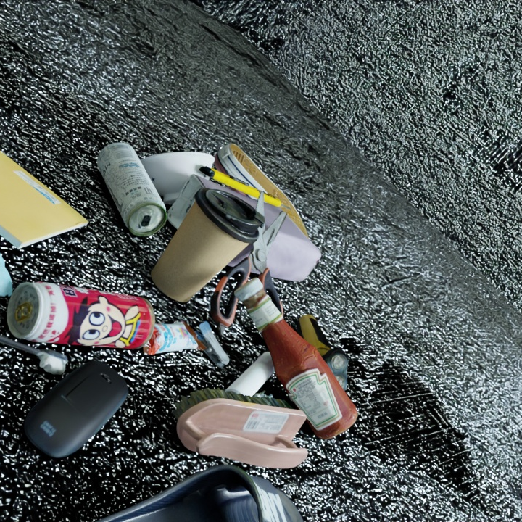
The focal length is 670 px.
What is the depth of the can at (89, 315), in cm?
62.4
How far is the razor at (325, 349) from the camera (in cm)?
91.8
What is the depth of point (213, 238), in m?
0.77
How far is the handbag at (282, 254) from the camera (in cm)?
99.9
